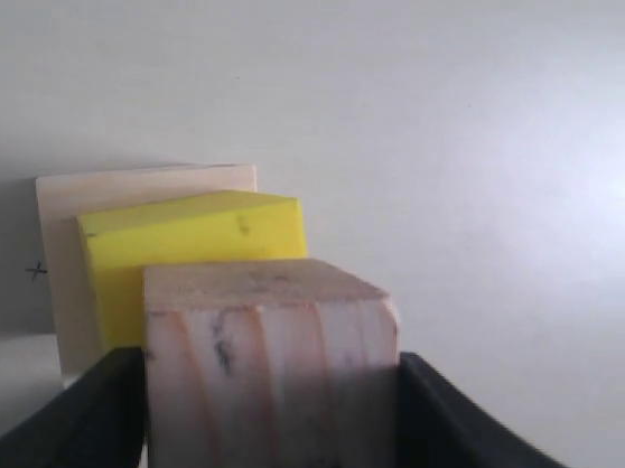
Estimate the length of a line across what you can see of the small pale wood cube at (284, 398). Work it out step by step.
True size ≈ 4.7 cm
Endpoints: (148, 398), (394, 398)
Apparent size = 394 - 148 = 246 px
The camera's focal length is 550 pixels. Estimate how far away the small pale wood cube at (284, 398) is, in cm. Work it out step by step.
Depth = focal length * true size / apparent size = 550 * 4.7 / 246 = 10.5 cm
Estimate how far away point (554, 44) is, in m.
0.36
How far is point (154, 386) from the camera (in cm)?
9.9
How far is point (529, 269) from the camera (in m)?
0.39
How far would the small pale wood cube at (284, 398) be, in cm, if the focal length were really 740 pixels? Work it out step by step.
Depth = focal length * true size / apparent size = 740 * 4.7 / 246 = 14.1 cm
